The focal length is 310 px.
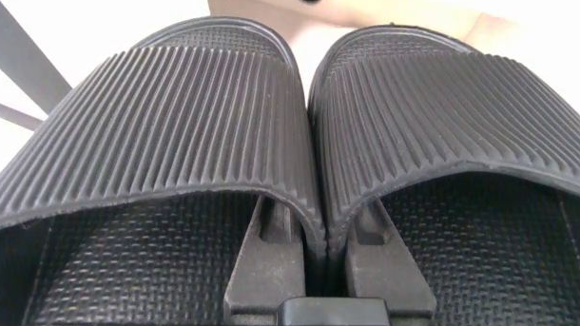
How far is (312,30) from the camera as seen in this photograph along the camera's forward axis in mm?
579

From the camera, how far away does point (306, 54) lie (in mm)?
546

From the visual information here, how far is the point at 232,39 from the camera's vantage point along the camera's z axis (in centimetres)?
14.7

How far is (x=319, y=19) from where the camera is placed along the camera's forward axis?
592 millimetres

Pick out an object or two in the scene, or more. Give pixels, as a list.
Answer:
- ribbed black slippers (206, 127)

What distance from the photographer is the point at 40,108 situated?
2.301ft

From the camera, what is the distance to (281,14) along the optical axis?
23.36 inches
